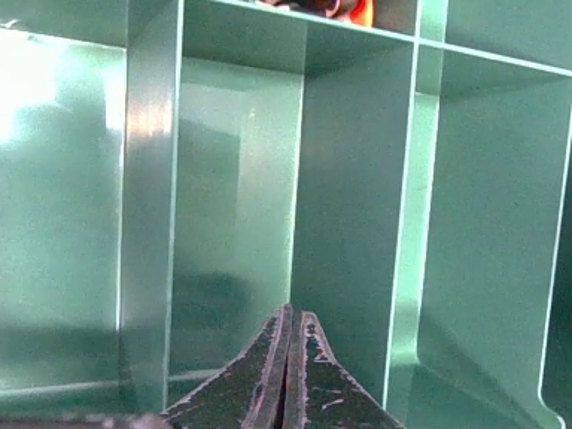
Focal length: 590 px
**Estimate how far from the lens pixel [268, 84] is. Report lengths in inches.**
9.4 in

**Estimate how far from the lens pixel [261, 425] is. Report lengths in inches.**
3.0 in

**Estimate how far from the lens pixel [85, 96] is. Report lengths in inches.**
8.4 in

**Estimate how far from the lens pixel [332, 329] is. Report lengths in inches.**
8.4 in

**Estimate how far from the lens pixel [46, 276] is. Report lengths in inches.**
8.5 in

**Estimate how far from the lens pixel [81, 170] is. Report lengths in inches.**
8.5 in

